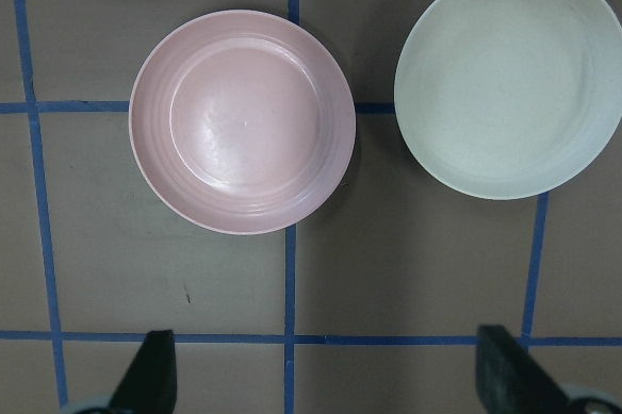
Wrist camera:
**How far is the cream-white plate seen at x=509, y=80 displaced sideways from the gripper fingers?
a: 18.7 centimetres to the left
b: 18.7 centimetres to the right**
b

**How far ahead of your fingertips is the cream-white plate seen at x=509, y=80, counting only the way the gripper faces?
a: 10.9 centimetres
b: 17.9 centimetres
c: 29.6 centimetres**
c

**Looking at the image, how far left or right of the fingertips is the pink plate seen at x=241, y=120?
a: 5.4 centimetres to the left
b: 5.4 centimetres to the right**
a

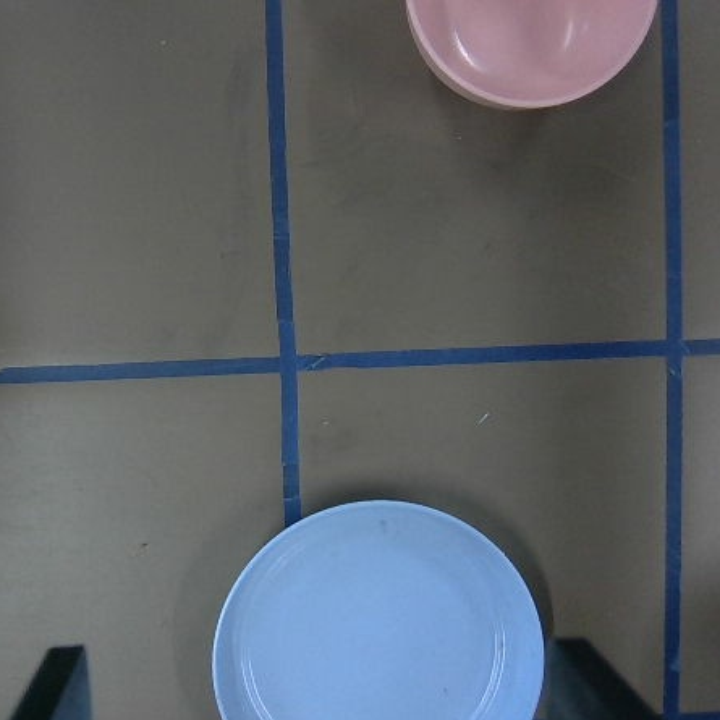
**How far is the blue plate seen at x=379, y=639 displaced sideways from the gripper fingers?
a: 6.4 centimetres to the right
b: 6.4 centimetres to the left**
a

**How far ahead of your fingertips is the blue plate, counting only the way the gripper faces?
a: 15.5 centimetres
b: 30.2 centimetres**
b

